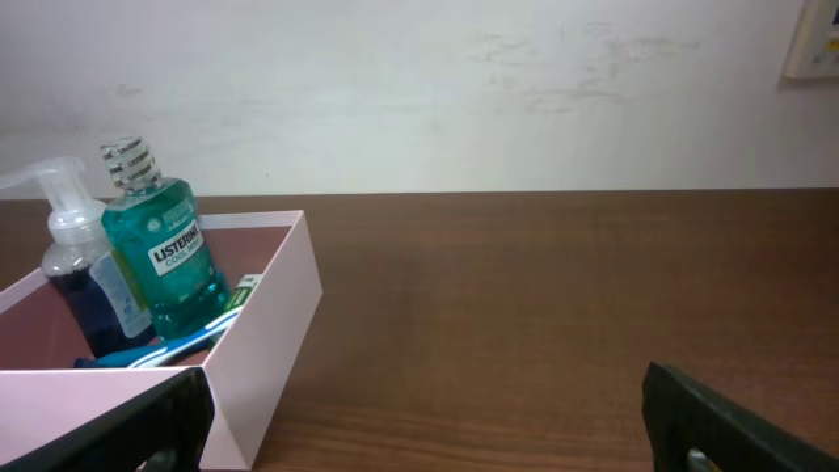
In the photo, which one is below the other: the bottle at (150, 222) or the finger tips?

the finger tips

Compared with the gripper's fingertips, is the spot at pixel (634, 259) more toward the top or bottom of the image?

top

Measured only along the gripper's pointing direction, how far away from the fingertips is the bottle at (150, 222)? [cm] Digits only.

23.0

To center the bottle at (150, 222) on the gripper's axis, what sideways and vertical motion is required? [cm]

20.9 to the left, then 5.7 down

